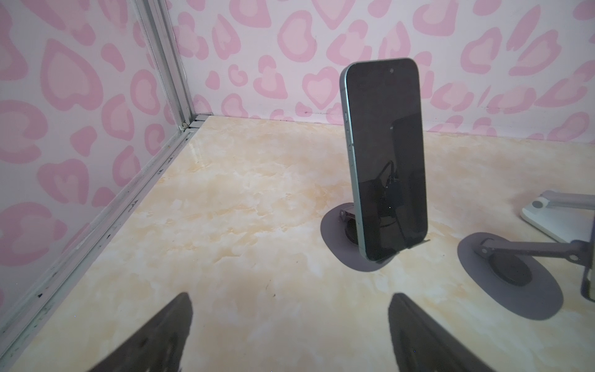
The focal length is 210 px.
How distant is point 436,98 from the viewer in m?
0.405

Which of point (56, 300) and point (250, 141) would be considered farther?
point (250, 141)

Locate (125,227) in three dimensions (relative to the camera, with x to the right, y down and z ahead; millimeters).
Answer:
(-191, 45, 240)

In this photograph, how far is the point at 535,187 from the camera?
1.000 ft

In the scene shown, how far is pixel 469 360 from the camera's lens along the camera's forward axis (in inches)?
2.35

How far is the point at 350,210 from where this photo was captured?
0.847ft

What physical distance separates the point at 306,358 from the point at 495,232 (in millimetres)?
261

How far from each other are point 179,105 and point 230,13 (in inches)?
7.66

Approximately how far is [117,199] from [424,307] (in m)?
0.429

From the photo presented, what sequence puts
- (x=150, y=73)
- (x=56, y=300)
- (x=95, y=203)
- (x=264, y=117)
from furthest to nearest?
(x=264, y=117) > (x=150, y=73) > (x=95, y=203) > (x=56, y=300)

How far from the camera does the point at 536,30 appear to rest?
327 mm

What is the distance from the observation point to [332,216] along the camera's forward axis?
257mm

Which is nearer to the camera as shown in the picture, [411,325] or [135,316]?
[411,325]

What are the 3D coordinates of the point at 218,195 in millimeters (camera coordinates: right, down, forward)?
(-97, 13, 279)

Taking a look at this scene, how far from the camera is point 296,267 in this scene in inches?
8.35

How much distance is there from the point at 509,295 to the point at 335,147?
265 millimetres

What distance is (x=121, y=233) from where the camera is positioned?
23.5cm

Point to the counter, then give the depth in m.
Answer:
(225, 193), 0.282 m
